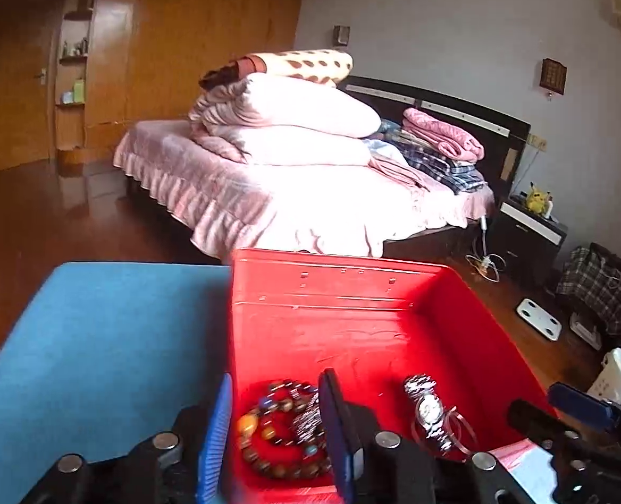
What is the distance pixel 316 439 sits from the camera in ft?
0.67

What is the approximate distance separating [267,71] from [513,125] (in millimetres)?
1932

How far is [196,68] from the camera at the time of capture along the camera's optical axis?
2.83 m

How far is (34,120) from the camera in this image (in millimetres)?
2281

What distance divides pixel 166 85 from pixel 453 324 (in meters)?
3.34

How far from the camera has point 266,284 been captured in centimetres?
32.7

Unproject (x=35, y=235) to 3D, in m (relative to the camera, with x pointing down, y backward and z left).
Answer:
(-0.157, -1.353, 1.520)

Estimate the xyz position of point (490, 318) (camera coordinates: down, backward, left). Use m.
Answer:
(0.059, -0.285, -0.181)

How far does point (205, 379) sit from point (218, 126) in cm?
108.2

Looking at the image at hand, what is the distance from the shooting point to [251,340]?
0.956 feet

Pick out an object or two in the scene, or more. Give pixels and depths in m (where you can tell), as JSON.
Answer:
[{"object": "bead bracelet", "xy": [270, 443]}, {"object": "silver bangle", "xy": [456, 427]}, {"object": "red tray", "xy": [328, 300], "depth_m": 0.352}, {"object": "silver chain", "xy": [307, 419]}, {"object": "blue cloth", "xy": [89, 358], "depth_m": 0.224}, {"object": "silver watch", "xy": [427, 406], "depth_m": 0.240}]

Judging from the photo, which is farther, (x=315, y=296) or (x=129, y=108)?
(x=129, y=108)

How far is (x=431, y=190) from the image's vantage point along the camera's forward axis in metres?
1.44

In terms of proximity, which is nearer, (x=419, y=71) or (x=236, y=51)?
(x=419, y=71)

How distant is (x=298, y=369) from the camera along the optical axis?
271 millimetres

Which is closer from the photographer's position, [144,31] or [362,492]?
[362,492]

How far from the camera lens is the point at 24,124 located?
2.22m

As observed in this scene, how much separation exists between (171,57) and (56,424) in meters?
3.40
